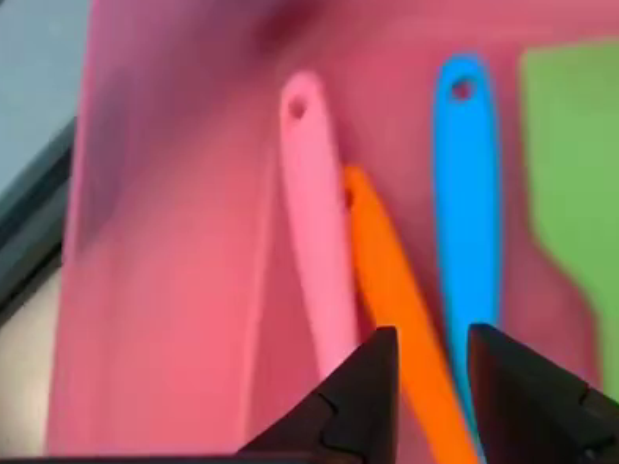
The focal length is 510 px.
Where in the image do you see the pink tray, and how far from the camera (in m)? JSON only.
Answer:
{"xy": [174, 249], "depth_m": 0.165}

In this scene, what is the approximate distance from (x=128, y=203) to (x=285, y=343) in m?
0.067

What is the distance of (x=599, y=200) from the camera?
4.79 inches

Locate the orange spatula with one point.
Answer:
[405, 332]

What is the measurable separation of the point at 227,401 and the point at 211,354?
0.015 metres

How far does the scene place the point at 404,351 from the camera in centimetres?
12.6

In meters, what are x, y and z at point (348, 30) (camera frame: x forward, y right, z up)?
(0.148, 0.012, 0.058)

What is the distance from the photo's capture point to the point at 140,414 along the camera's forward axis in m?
0.167

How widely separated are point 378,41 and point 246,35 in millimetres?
40

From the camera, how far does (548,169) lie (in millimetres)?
127

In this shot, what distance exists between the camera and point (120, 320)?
171 millimetres

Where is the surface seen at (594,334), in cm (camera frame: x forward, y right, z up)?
(12.2, 7.4, -2.6)

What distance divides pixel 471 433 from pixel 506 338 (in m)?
0.043

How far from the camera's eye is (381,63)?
14.5 cm

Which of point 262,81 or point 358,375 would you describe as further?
point 262,81

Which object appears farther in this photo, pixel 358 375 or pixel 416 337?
pixel 416 337

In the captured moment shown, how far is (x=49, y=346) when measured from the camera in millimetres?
182

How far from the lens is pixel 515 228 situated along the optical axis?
13.0cm
